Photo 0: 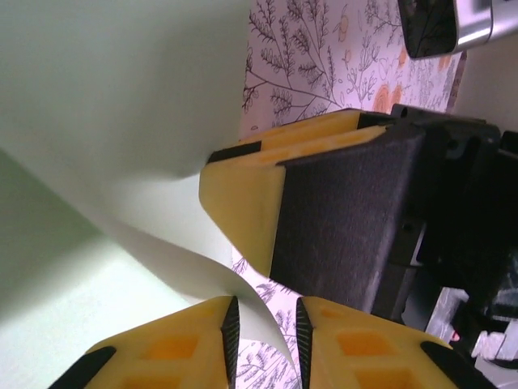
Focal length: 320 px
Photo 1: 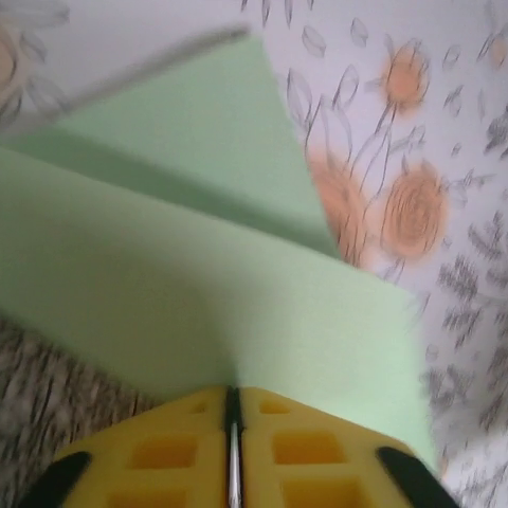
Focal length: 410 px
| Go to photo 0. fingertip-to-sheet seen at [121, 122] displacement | 4.4 cm left, 5.0 cm up, 2.4 cm forward |
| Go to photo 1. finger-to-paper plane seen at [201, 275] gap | 3.1 cm |
